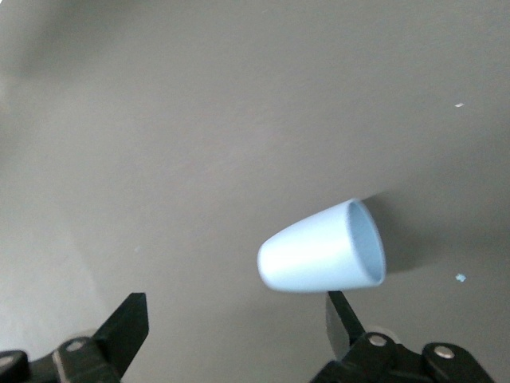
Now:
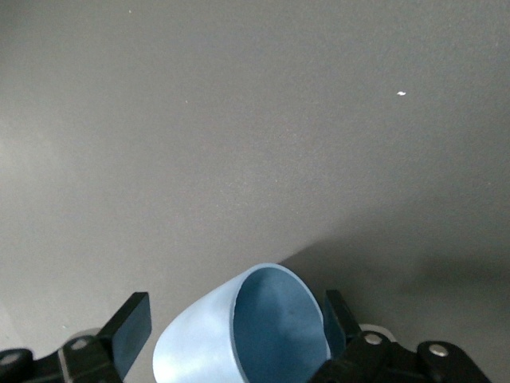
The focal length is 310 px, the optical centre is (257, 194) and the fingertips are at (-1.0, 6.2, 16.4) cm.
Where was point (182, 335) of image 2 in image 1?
[295, 237]
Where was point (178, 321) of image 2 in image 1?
[285, 232]
